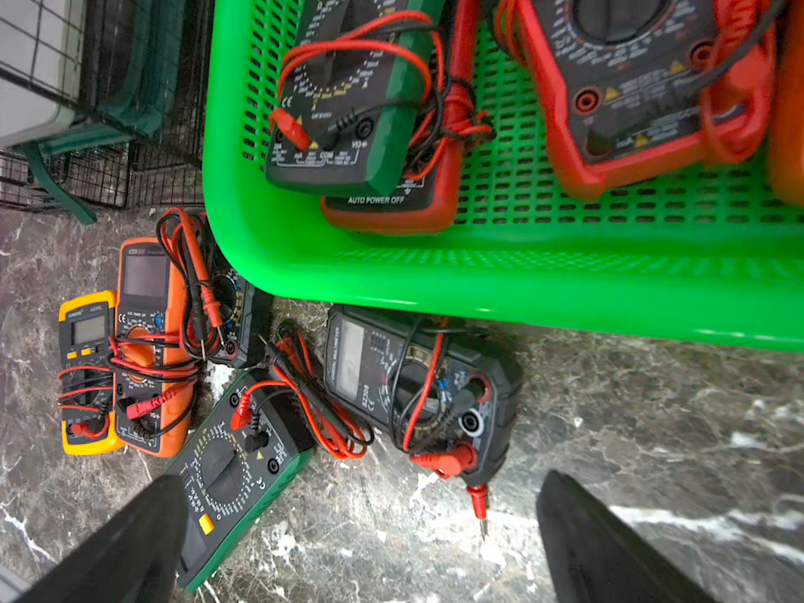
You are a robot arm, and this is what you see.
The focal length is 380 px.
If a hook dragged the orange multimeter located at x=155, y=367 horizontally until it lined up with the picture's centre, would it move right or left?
Right.

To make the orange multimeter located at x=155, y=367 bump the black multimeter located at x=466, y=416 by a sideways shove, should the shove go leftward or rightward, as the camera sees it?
Rightward.

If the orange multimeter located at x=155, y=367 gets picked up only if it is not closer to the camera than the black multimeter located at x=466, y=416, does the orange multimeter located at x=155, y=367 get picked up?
Yes.

